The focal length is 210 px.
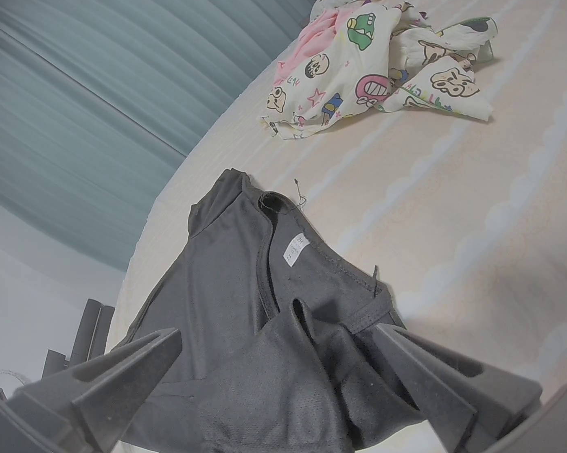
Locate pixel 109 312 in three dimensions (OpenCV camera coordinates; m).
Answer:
(-1.718, 0.863, 1.610)

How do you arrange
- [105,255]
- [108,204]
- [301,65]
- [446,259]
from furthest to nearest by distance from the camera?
[105,255], [108,204], [301,65], [446,259]

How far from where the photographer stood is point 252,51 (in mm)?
1194

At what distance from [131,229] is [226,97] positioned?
5.086 feet

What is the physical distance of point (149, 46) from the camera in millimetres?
973

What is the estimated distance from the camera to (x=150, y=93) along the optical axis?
1.168m

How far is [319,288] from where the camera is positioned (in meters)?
0.169

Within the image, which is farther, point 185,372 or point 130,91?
point 130,91

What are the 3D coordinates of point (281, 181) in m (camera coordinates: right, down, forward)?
(-0.003, -0.063, 0.293)

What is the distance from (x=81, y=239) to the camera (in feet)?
5.410

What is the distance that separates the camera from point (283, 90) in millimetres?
272

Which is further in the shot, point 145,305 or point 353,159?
point 145,305

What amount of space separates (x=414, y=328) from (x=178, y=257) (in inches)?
16.71

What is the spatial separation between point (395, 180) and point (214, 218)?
296mm

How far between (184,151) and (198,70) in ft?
2.016

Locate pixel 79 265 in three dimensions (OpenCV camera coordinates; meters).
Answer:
(-2.185, 0.428, 1.657)

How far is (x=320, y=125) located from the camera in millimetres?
279

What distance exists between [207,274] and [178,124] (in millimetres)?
1501

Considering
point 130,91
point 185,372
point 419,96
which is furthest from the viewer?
point 130,91

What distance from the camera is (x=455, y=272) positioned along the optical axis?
0.108 meters

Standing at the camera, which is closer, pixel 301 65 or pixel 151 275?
pixel 301 65

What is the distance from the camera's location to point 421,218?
5.52 inches

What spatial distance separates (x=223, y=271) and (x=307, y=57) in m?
0.344
